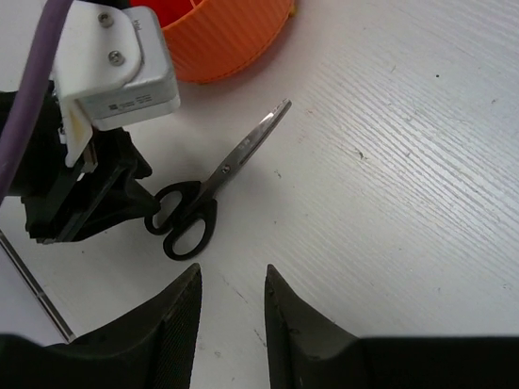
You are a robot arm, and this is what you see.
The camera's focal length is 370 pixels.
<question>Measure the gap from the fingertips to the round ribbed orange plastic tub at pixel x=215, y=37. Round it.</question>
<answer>6 inches</answer>
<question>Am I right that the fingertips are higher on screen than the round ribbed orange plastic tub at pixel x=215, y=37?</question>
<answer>no</answer>
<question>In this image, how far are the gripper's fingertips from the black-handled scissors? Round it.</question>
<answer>6 inches</answer>
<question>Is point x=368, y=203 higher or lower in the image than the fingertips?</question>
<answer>higher</answer>
